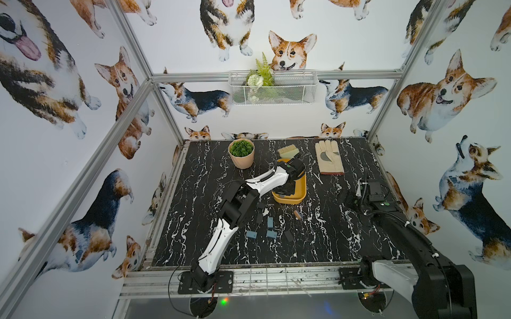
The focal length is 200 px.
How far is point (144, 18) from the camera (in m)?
0.78
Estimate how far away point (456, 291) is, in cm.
43.7
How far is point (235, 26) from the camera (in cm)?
80.5
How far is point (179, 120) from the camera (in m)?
1.15
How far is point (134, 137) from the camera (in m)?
0.83
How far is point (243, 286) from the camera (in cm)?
74.6
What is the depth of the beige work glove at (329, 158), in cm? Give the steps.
Edge pixels: (318, 160), (340, 156)
Actual size ≈ 12.9 cm
Size in the image = √((340 - 318)² + (160 - 156)²) = 22 px
Depth = focal length × actual size / size in the image = 200 × 12.9 / 22 = 117.3 cm
